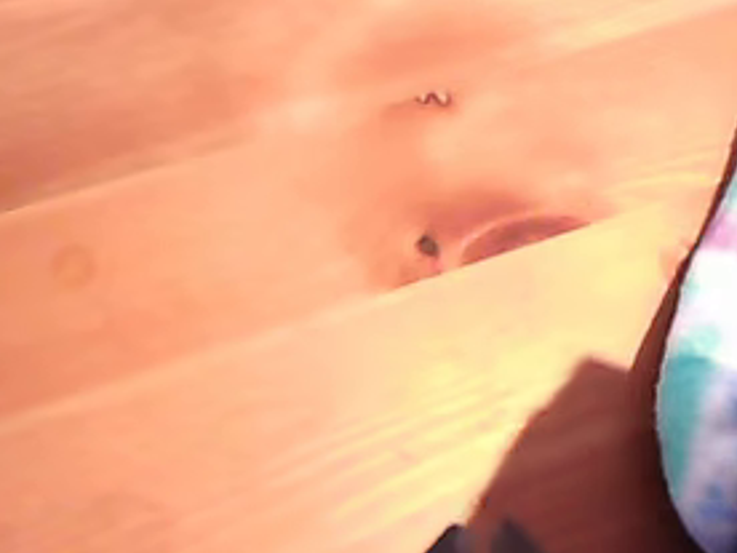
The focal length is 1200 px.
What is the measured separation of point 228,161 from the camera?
11.79 inches

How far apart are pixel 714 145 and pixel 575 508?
4.15 inches

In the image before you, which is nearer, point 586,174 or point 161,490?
point 161,490

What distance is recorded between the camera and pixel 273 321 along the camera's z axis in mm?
286

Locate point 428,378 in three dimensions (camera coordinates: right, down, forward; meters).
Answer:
(0.014, 0.024, 0.284)

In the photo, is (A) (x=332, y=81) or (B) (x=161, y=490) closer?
(B) (x=161, y=490)

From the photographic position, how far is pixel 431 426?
0.920 feet

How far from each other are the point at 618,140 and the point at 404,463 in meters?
0.103

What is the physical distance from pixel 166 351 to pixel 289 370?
2.8cm

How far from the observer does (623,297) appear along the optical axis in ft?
0.972

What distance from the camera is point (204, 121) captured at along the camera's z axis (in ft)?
0.993

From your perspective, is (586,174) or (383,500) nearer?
(383,500)

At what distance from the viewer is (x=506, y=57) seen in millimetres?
317

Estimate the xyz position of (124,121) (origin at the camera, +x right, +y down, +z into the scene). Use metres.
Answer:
(-0.059, -0.038, 0.301)

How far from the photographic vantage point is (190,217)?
293 mm

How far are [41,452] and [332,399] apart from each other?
2.55 inches

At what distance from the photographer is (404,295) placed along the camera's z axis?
291 millimetres

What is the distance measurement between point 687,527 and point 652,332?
53mm

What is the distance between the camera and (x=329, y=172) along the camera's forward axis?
301 mm

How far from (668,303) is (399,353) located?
0.070 m

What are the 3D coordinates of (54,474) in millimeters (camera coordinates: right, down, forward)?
(-68, 43, 269)
